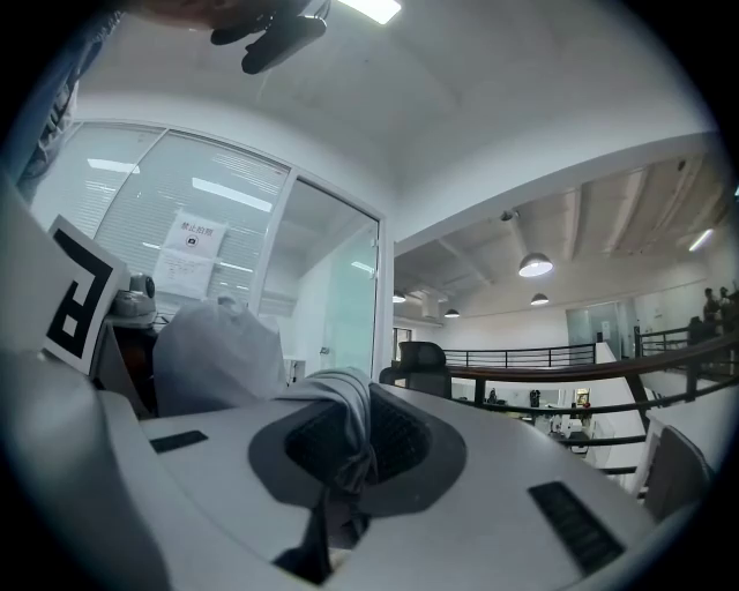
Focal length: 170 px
Which is closer to where the photo was taken from, the surface at [449, 234] or the surface at [285, 227]?
A. the surface at [285, 227]
B. the surface at [449, 234]
A
For the surface at [389, 171] and the surface at [464, 345], whose distance to the camera is larger?
A. the surface at [464, 345]
B. the surface at [389, 171]
A
Which lies at the greater depth: the surface at [275, 201] or the surface at [336, 209]?
A. the surface at [336, 209]
B. the surface at [275, 201]
A
I'd like the distance from the camera to the surface at [389, 195].
A. 0.89 m
B. 8.12 m
C. 3.88 m
D. 1.86 m
D
Between the surface at [464, 345] and the surface at [449, 234], what's the distance?
A. 2.20 m
B. 4.66 m
B
